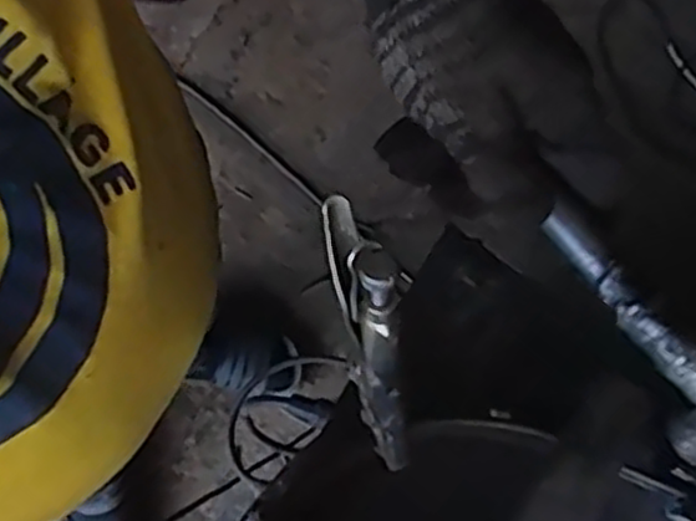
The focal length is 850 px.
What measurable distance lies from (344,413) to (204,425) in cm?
83.7

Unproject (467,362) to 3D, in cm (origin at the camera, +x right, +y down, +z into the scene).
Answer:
(6.4, 5.4, 45.2)

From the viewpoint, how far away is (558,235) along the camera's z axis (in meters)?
0.357

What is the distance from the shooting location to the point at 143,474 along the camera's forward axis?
1190 mm

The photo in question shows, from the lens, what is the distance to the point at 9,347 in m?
0.266

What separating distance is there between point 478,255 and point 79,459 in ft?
0.803

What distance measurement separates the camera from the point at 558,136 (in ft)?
1.158

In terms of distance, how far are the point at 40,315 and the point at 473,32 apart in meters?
0.193

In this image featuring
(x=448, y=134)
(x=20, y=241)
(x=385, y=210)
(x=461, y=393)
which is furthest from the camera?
(x=385, y=210)

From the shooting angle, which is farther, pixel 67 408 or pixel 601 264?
pixel 601 264

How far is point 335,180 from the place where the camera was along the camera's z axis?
1380 mm

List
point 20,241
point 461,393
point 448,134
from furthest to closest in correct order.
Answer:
point 461,393 > point 448,134 > point 20,241

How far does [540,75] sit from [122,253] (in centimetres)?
17.7

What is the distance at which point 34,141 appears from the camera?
0.870 feet

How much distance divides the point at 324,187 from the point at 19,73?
3.674 feet

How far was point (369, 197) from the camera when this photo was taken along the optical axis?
1.366 meters

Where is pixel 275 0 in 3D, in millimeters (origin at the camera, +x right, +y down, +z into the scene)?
(-124, -448, 1473)

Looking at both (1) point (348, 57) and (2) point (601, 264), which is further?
(1) point (348, 57)

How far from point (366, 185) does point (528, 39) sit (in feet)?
3.423

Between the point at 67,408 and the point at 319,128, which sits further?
the point at 319,128

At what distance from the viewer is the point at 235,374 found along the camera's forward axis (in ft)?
4.038

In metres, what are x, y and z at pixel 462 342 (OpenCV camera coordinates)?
(0.061, 0.044, 0.456)

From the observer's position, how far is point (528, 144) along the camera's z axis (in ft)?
1.137
